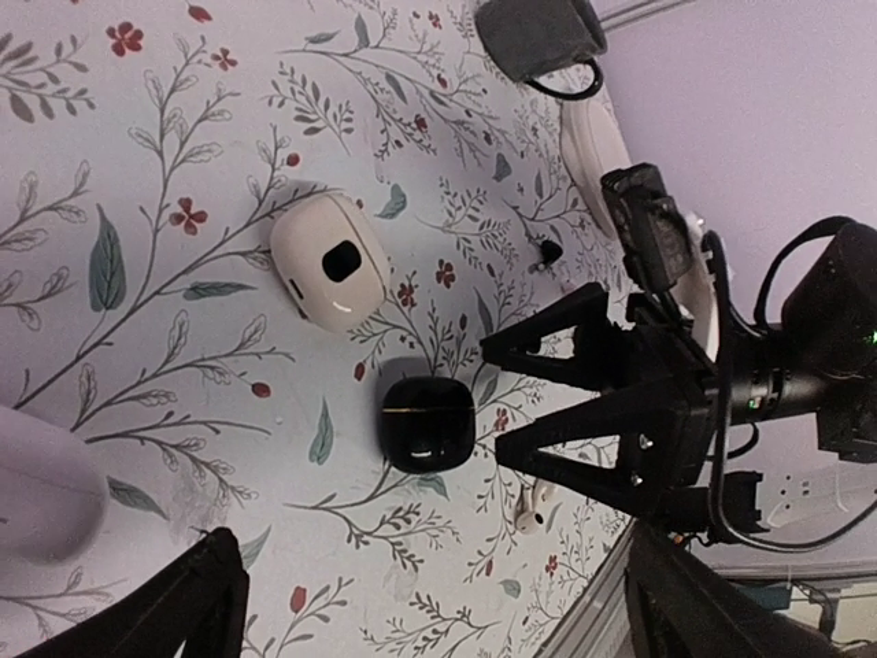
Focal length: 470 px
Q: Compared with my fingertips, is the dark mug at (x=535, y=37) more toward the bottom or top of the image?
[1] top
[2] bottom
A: 1
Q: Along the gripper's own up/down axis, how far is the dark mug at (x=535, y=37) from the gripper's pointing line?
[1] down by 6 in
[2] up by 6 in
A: 2
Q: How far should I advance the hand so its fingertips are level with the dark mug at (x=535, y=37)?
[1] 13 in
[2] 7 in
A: 1
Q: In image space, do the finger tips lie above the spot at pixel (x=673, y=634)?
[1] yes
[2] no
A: 1
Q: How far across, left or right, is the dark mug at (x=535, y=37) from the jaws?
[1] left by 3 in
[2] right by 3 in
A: 2
